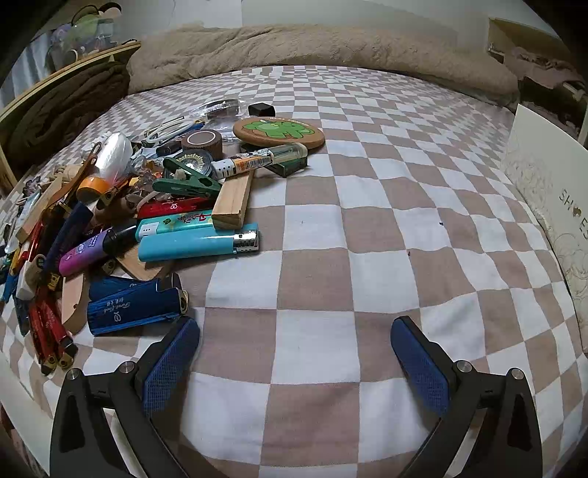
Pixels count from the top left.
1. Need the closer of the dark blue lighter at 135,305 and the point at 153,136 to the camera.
the dark blue lighter at 135,305
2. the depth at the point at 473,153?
23.3 cm
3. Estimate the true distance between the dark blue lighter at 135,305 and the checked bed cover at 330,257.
11.2 cm
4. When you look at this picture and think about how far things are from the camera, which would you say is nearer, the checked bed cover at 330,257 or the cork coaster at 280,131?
the checked bed cover
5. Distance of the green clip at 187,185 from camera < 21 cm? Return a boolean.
true
